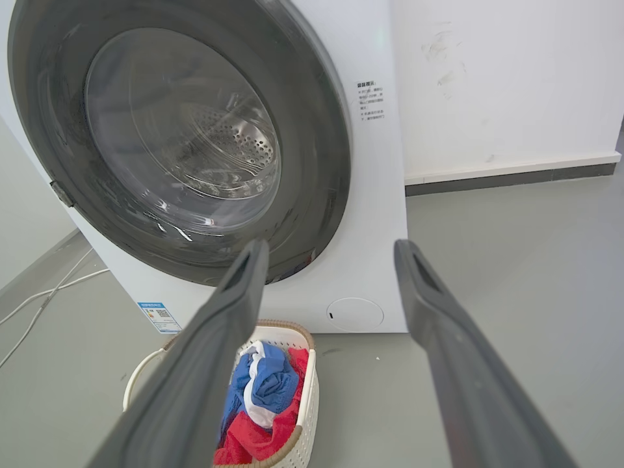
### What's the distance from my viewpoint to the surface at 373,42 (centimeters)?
35.0 cm

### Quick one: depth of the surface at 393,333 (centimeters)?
69.2 cm

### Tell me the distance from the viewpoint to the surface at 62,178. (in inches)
20.0 in

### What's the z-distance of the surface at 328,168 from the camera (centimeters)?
39.1 cm

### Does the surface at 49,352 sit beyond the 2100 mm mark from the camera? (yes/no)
no

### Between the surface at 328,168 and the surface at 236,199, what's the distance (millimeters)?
234 mm

